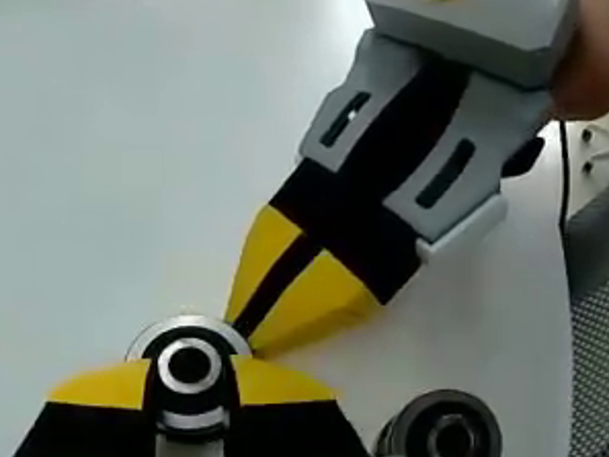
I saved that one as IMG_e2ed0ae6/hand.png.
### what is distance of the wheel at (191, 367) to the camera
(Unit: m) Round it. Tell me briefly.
Estimated at 0.13 m.

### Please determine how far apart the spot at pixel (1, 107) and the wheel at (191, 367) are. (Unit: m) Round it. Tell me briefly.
Straight line: 0.24 m.

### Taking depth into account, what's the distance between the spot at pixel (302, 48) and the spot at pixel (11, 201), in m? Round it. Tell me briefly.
They're about 0.26 m apart.

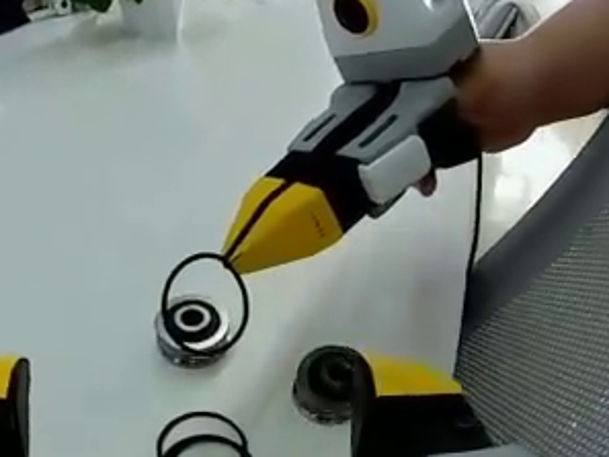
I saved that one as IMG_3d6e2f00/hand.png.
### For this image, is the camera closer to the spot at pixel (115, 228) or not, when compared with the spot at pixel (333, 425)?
no

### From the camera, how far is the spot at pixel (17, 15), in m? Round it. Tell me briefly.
Looks like 0.82 m.

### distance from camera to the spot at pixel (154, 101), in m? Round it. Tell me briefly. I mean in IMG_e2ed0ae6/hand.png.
I'd estimate 0.26 m.

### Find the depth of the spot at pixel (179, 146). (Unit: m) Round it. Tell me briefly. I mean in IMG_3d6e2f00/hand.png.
About 0.42 m.

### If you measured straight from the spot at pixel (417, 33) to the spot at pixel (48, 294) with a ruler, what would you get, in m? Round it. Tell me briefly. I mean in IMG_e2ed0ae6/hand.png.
I'd say 0.18 m.

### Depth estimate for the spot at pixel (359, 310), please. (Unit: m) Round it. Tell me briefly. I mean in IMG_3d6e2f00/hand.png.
It's roughly 0.28 m from the lens.

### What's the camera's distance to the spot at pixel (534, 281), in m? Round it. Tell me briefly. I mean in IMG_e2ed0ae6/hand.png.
Depth: 0.20 m.

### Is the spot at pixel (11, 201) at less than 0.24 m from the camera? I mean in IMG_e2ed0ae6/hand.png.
yes

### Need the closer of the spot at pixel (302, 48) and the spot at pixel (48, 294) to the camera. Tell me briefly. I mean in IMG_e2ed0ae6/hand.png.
The spot at pixel (48, 294) is nearer the lens.

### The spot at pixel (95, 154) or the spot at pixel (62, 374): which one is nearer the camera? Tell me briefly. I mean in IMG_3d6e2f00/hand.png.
Should be the spot at pixel (62, 374).

